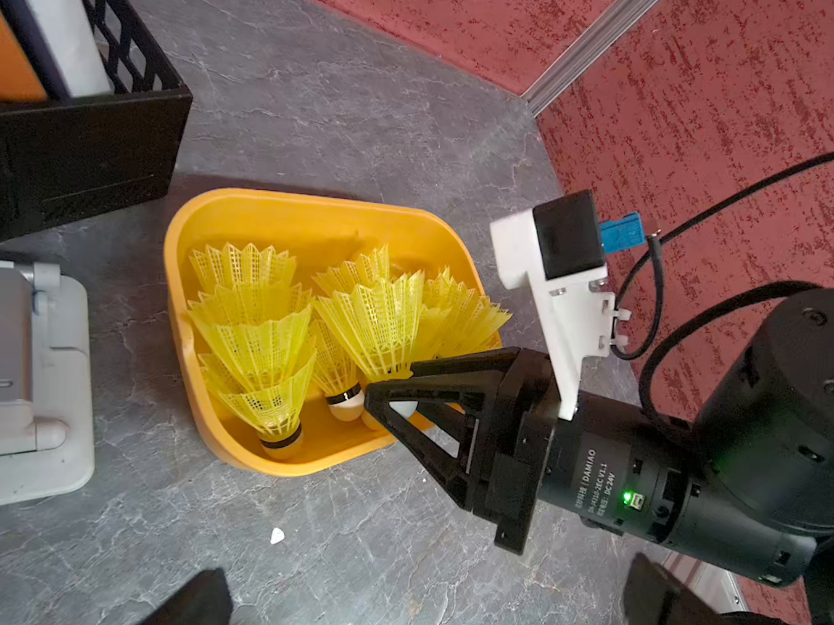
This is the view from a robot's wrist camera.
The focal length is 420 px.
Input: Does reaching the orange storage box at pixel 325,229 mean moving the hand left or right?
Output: Confirmed: left.
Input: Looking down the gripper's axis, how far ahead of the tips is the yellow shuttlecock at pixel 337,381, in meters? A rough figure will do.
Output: The yellow shuttlecock at pixel 337,381: 0.19 meters.
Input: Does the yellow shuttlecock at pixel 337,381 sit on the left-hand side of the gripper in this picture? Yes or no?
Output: yes
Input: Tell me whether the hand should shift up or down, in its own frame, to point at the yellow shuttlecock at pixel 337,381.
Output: Move the gripper down.
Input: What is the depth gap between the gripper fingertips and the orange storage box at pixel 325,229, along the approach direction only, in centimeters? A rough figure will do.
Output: Roughly 26 centimeters ahead of the tips.
